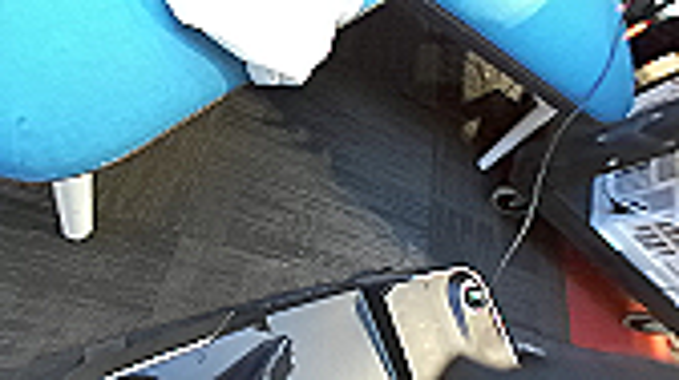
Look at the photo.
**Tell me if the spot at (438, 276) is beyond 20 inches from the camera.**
yep

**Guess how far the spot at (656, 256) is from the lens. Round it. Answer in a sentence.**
I'd say 41 inches.

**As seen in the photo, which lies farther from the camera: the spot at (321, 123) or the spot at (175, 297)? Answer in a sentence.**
The spot at (321, 123) is further away.

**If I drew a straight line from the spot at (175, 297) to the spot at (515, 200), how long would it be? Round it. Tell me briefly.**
Roughly 40 inches in a straight line.

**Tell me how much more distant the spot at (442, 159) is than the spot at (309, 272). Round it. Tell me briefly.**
By about 13 inches.

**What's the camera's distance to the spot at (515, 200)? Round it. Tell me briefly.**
46 inches or so.

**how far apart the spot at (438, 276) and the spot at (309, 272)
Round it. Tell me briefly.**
About 12 inches, straight-line.

